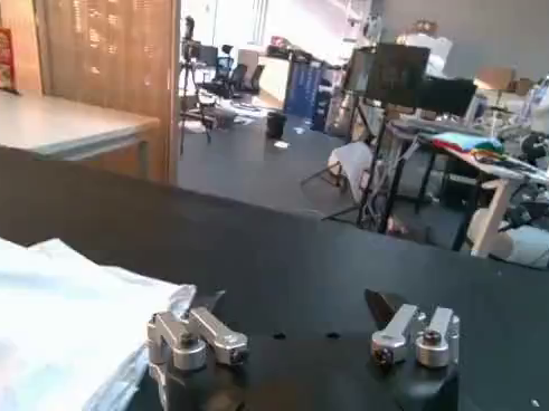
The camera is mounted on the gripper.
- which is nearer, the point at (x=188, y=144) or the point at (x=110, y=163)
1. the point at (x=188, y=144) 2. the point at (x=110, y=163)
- 2.
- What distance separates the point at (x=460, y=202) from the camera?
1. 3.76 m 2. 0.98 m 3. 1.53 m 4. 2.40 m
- 1.
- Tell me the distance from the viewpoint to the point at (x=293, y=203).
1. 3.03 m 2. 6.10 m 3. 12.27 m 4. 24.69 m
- 1.
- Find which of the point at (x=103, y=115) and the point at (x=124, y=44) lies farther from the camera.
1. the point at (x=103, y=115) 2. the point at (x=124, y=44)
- 2.
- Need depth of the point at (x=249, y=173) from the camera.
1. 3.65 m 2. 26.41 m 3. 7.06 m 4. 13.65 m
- 1.
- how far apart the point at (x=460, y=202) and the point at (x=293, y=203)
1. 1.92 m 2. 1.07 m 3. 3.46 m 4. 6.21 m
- 1.
